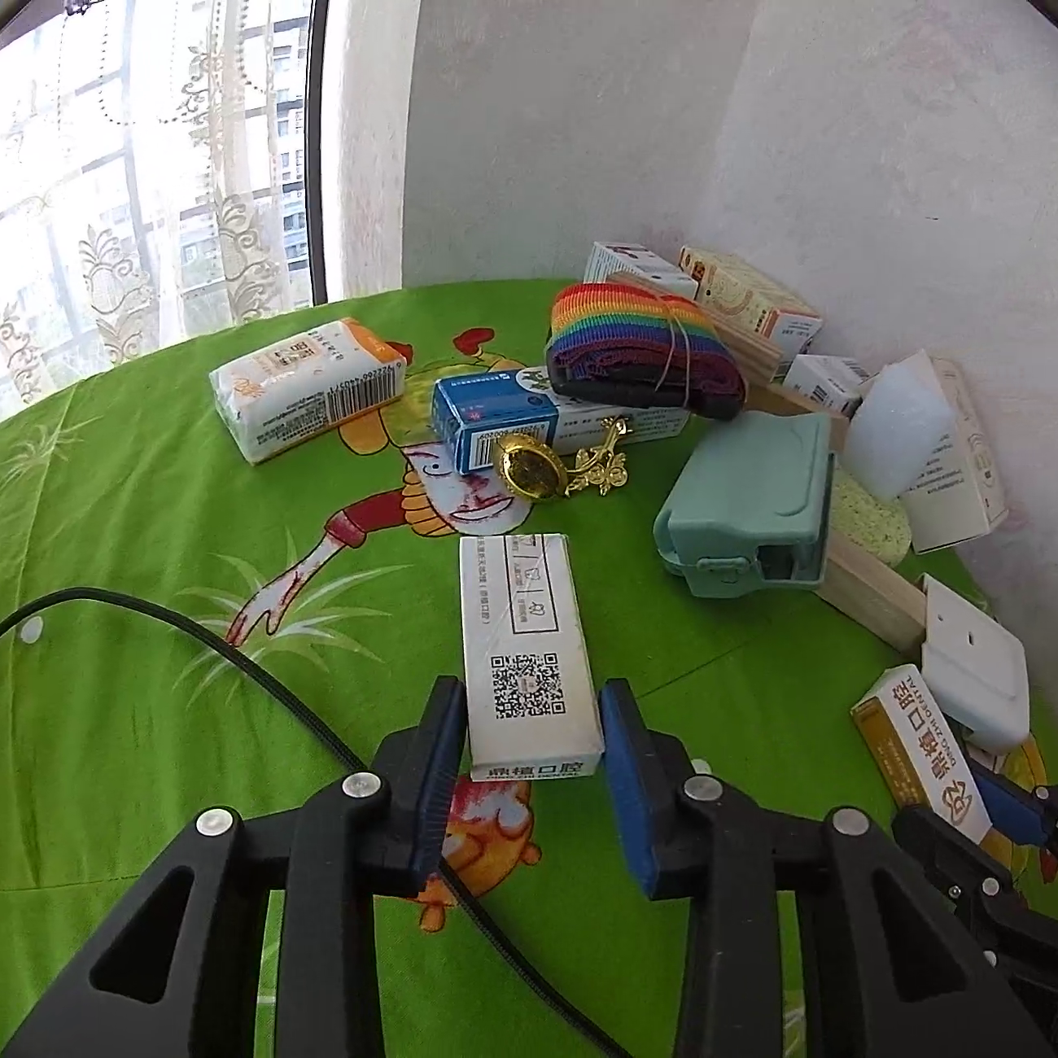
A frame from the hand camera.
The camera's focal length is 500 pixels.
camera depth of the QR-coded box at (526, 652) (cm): 11.5
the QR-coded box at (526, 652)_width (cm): 2.9
